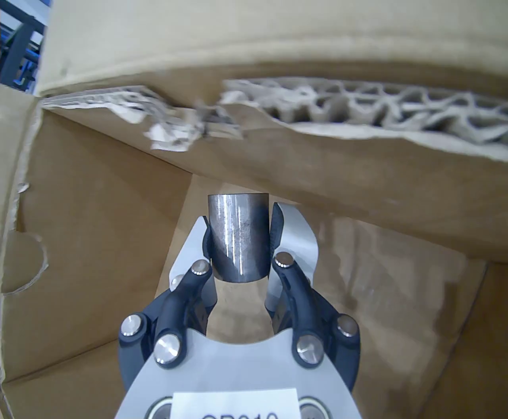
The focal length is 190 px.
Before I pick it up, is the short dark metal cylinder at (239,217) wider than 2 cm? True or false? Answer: true
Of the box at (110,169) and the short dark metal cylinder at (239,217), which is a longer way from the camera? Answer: the box
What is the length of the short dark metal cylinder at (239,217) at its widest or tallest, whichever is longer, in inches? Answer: approx. 1.8 in
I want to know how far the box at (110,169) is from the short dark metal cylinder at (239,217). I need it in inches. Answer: approx. 5.4 in
